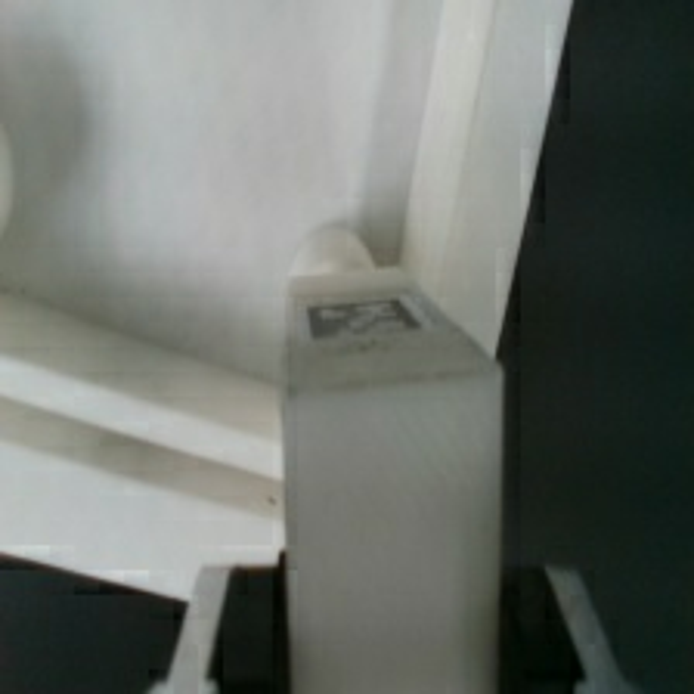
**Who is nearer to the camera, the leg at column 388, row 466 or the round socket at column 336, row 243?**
the leg

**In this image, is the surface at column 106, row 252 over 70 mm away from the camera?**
yep

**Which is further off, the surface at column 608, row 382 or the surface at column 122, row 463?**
the surface at column 608, row 382

